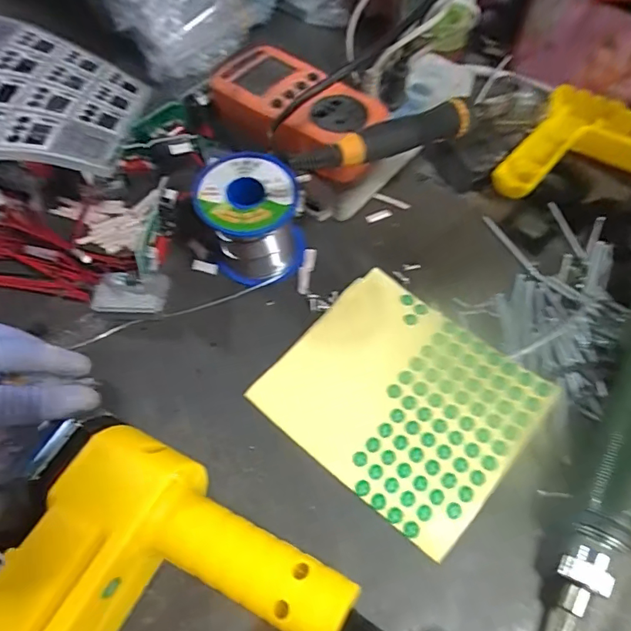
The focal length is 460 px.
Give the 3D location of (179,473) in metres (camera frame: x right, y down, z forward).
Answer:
(-0.067, 0.079, 0.231)

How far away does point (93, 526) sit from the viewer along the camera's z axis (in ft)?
0.705

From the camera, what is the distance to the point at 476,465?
0.861 ft

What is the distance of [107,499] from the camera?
22.0 cm

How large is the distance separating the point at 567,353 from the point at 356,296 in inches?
6.06

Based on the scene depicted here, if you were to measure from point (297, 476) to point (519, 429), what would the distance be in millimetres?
139

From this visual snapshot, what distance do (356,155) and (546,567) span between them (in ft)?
0.850

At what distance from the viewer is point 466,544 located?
244mm

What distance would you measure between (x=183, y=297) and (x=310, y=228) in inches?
4.35

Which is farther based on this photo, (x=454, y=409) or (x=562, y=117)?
(x=562, y=117)

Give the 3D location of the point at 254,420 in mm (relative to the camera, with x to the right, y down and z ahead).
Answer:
(-38, 67, 292)

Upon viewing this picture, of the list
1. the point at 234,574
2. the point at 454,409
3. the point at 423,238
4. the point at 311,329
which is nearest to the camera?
the point at 234,574

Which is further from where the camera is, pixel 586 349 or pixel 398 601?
pixel 586 349

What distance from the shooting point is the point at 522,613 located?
0.229 meters

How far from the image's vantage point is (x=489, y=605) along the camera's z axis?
0.763 feet

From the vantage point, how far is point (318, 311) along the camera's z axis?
33.2cm

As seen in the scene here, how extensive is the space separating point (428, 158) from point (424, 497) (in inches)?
11.60

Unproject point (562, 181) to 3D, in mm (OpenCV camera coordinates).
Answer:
(221, -119, 405)

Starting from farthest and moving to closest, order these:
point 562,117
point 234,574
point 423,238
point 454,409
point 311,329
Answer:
point 562,117 > point 423,238 > point 311,329 > point 454,409 > point 234,574

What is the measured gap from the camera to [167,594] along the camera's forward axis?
0.793ft

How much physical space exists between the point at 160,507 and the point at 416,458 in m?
0.144

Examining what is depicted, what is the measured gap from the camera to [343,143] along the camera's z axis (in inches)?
10.39
